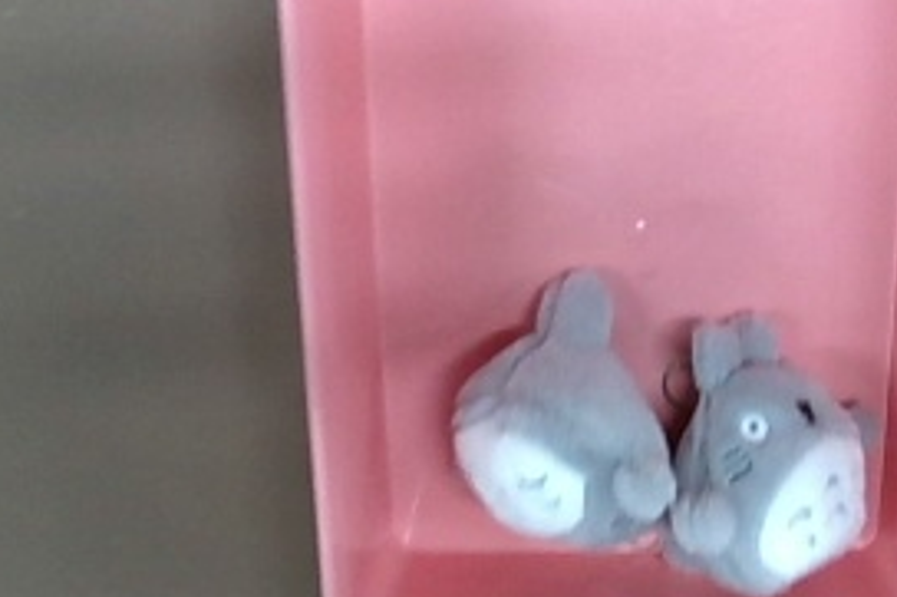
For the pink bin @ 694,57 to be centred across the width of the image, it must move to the left.
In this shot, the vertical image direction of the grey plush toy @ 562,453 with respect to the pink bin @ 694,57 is down.
